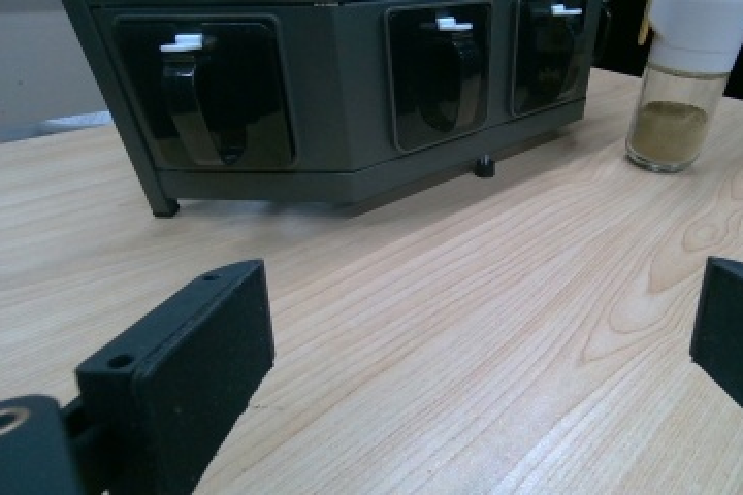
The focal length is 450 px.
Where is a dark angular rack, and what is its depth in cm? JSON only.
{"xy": [337, 93], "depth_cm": 24.5}
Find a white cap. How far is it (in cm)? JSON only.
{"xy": [700, 27], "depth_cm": 30.6}
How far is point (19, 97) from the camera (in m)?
1.171
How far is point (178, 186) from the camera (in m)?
0.286
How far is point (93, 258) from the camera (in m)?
0.261
